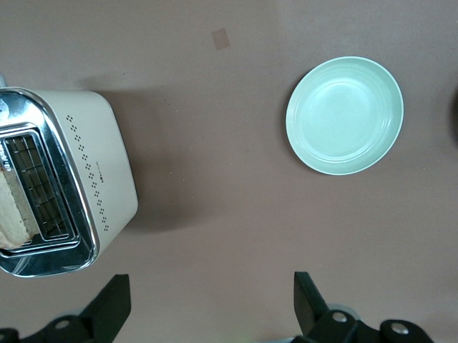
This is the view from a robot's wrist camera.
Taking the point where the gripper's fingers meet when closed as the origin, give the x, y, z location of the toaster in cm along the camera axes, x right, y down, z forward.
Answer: (-19.5, -3.7, 18.3)
